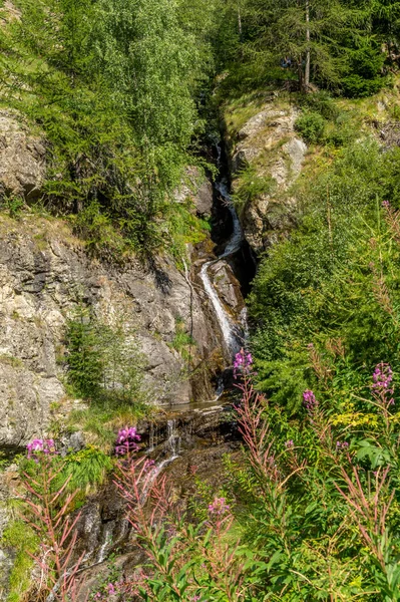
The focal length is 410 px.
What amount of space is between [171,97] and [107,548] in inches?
539

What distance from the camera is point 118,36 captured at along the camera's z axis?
14297 millimetres

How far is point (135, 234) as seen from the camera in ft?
49.5

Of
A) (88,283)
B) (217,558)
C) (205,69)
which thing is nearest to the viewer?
(217,558)

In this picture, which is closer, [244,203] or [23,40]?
[23,40]

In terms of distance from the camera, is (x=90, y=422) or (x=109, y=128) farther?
(x=109, y=128)

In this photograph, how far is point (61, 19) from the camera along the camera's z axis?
14.1 metres

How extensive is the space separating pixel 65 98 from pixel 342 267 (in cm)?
1045

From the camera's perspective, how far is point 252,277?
17.9m

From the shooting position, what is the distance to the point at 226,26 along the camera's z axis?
2859 cm

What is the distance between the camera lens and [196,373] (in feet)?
47.2

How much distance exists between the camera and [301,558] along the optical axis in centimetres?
248

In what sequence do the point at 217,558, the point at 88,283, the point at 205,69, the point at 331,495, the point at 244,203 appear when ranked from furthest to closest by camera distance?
the point at 205,69, the point at 244,203, the point at 88,283, the point at 331,495, the point at 217,558

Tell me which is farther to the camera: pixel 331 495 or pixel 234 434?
pixel 234 434

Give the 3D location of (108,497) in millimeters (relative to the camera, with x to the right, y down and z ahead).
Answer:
(-2044, 4391, 9266)

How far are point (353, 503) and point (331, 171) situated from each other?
14696mm

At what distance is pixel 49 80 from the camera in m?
13.5

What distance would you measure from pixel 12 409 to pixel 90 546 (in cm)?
351

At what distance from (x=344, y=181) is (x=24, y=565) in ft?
41.7

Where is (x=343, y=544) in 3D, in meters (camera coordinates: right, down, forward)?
(0.86, 1.46, 2.48)

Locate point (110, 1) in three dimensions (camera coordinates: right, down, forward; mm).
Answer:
(-3027, -10152, 14031)

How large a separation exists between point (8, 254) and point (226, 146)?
47.3 ft

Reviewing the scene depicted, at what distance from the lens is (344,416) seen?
327cm
